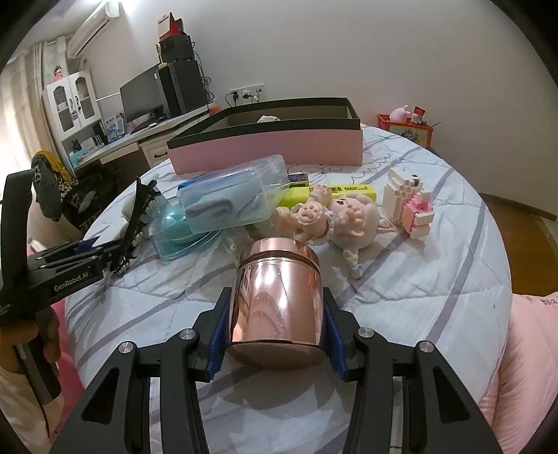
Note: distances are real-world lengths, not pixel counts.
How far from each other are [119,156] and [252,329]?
1589mm

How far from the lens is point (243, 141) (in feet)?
0.825

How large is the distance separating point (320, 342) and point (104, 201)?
6.437 ft

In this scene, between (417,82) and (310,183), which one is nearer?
(310,183)

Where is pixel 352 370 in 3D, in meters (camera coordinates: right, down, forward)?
(0.027, 0.044, 0.060)

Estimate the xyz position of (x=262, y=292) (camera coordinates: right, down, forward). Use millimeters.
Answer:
(-5, 22, 89)

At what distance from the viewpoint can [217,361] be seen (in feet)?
0.237

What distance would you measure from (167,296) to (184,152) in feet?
0.757

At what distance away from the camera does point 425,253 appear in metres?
0.123

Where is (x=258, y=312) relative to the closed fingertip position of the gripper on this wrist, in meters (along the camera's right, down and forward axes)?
(-0.007, -0.008, -0.047)

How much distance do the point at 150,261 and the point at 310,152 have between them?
0.688 ft

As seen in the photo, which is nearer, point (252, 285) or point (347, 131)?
point (252, 285)

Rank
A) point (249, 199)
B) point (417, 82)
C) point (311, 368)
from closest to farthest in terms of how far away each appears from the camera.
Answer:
point (311, 368), point (249, 199), point (417, 82)

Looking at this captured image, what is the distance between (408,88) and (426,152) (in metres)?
1.200

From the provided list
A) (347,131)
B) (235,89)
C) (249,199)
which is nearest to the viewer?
(249,199)

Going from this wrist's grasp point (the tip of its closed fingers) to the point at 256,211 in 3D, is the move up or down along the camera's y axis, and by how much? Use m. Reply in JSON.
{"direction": "up", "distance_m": 0.052}

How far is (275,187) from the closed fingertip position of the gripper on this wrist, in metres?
0.073

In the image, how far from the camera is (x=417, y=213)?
0.390 ft

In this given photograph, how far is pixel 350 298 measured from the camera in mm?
114

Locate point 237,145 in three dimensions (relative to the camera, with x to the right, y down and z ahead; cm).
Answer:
(-4.8, -12.1, 25.8)

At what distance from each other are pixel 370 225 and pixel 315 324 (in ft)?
0.248

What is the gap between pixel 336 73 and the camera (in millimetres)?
978

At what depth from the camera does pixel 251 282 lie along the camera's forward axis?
0.094 m

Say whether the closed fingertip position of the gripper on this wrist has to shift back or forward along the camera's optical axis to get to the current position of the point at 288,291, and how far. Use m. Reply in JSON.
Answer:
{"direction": "back", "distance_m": 0.041}

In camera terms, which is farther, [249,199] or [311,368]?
[249,199]

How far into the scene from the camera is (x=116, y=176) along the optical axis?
5.066 ft

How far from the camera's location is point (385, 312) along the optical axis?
102mm
